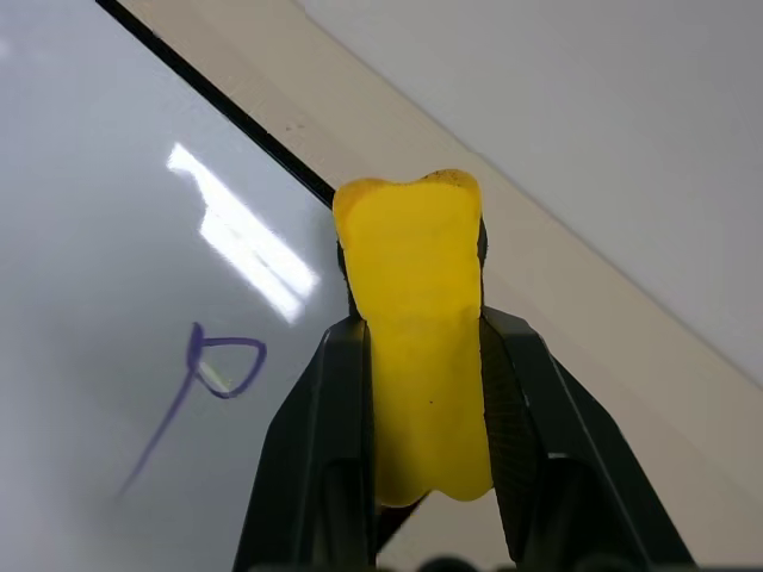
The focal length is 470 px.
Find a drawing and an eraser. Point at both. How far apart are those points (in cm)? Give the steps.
Drawing: pixel (222, 371), depth ~ 12.9 cm
Eraser: pixel (416, 344), depth ~ 9.2 cm
Gap in the image plane ~ 5.2 cm
Depth gap = 12.9 - 9.2 = 3.7 cm
Distance = sqrt(gap in the image plane**2 + depth gap**2) = sqrt(5.2**2 + 3.7**2) = 6.4 cm
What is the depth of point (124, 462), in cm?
12.3
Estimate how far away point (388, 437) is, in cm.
8.7
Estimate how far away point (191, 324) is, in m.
0.132
